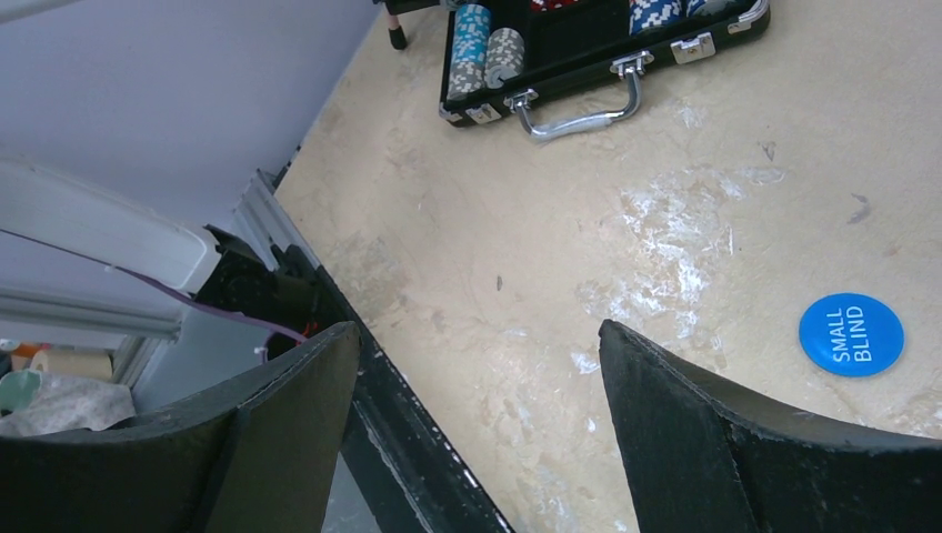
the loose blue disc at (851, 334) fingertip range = 26.2 cm
